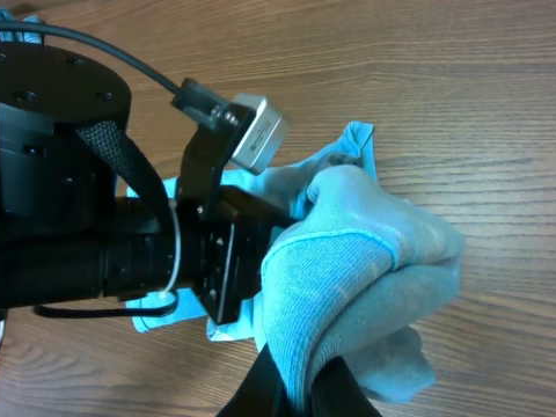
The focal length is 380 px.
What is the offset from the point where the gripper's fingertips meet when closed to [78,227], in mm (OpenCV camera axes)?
(-91, -26, 71)

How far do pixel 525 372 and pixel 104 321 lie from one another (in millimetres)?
477

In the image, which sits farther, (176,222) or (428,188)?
(428,188)

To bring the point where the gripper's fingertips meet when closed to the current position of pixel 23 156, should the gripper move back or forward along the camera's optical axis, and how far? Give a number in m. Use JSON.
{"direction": "forward", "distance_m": 0.042}

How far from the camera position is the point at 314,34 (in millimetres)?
432

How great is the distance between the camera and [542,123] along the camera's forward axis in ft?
1.04

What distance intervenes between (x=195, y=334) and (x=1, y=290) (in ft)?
0.96

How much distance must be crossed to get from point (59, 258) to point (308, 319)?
14.5cm

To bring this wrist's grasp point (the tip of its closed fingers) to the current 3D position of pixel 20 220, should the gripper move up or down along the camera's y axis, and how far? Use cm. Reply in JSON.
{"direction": "up", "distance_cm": 3.0}

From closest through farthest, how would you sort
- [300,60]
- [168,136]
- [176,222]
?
[176,222] < [300,60] < [168,136]

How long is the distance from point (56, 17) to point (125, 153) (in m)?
0.66

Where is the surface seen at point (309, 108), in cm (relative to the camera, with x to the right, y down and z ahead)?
(3.6, -11.3, 42.0)

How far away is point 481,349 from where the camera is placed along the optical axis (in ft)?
1.03

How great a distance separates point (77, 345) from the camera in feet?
1.69

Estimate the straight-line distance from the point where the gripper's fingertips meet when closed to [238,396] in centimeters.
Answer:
3.7

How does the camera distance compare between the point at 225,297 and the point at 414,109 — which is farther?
the point at 414,109

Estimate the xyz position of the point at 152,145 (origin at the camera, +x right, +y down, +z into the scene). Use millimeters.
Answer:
(-168, -85, 513)

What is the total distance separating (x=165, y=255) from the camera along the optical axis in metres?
0.21

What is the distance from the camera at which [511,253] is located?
31.4 cm

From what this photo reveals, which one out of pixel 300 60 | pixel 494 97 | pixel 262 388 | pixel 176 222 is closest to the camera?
pixel 262 388

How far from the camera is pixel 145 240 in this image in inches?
7.93

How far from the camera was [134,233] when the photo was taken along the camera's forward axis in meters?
0.20

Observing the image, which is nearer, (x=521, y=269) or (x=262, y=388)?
(x=262, y=388)

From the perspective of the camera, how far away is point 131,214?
0.20 meters

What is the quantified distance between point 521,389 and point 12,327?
658 mm

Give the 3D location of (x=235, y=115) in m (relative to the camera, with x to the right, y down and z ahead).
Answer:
(-0.023, -0.051, 0.208)

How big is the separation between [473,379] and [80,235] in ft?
1.06
